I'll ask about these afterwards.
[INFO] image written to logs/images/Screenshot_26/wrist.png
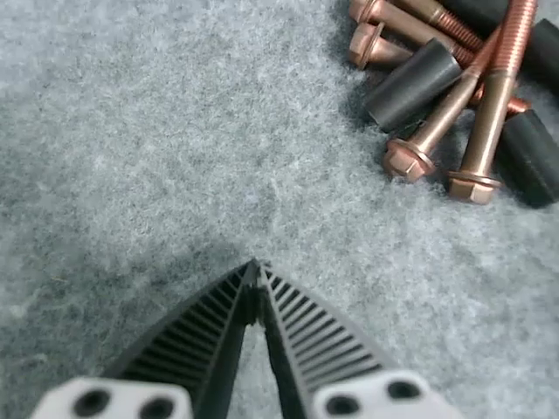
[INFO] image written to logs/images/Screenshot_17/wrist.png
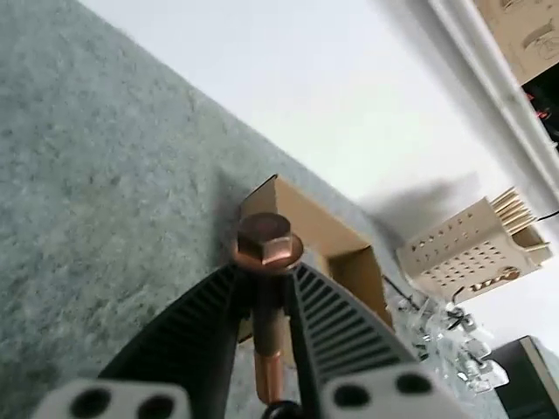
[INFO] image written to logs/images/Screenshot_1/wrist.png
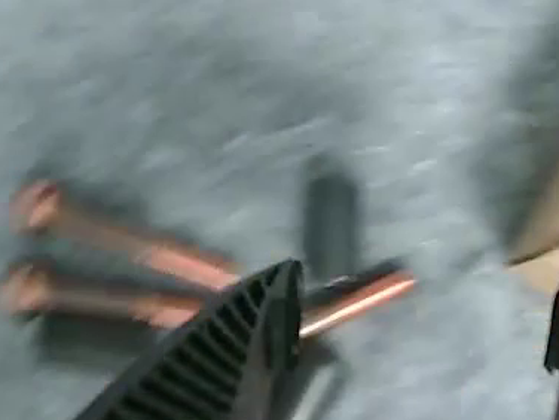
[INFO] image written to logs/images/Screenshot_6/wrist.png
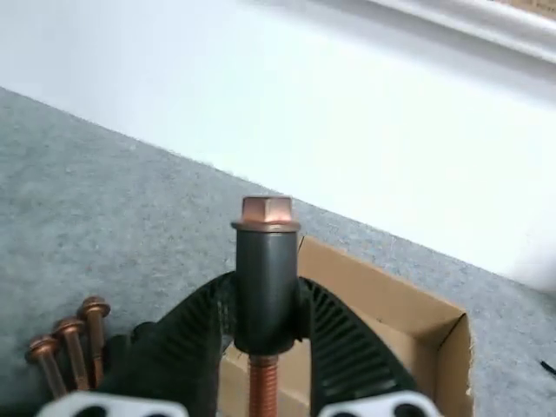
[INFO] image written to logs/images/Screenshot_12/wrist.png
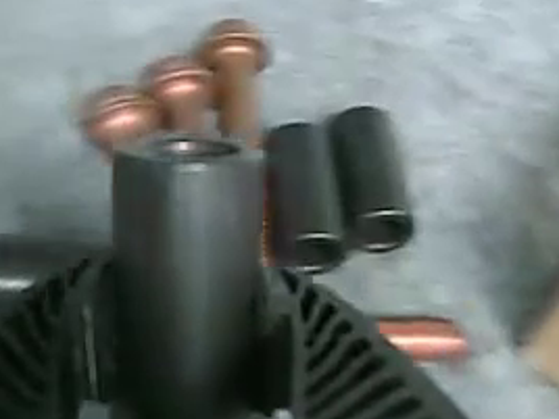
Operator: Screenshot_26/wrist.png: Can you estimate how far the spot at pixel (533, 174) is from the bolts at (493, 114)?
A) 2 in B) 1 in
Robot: B
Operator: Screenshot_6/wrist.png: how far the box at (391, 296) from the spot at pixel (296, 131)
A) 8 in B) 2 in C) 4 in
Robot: A
